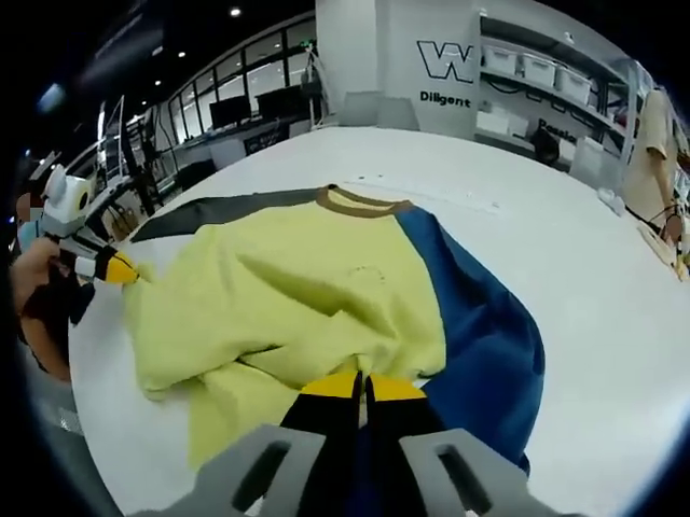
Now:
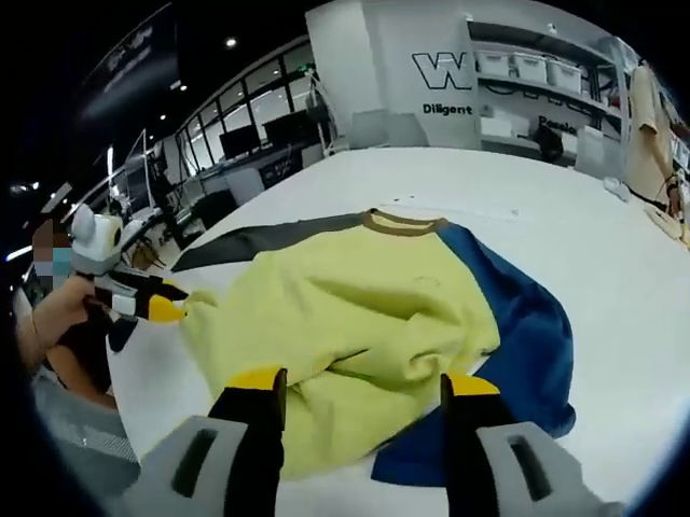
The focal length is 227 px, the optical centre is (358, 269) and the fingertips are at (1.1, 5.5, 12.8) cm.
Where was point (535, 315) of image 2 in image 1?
[500, 333]
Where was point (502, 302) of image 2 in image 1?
[459, 308]
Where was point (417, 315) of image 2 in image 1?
[343, 311]
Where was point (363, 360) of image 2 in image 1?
[275, 357]
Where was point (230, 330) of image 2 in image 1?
[160, 307]
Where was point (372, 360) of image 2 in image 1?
[284, 359]
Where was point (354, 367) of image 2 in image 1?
[263, 365]
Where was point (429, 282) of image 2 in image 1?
[371, 274]
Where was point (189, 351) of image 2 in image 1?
[127, 326]
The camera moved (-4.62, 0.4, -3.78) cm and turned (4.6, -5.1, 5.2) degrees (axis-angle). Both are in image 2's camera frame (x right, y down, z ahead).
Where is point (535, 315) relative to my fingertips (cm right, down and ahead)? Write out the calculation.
In image 1: (500, 333)
Lens distortion: too large to triangulate
Estimated depth ≈ 16.0 cm
Right of the camera ≈ 16.3 cm
Down from the camera ≈ 4.2 cm
From the fingertips = (right, down, depth) − fingertips = (16.3, 4.2, 16.0) − (1.1, 5.5, 12.8) = (15.2, -1.3, 3.2) cm
Would closing now pinch that exact spot? no
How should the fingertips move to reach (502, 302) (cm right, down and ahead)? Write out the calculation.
In image 1: (459, 308)
Lens distortion: too large to triangulate
Estimated depth ≈ 19.2 cm
Right of the camera ≈ 14.4 cm
Down from the camera ≈ 3.2 cm
From the fingertips = (right, down, depth) − fingertips = (14.4, 3.2, 19.2) − (1.1, 5.5, 12.8) = (13.3, -2.3, 6.4) cm
Would closing now pinch that exact spot? no
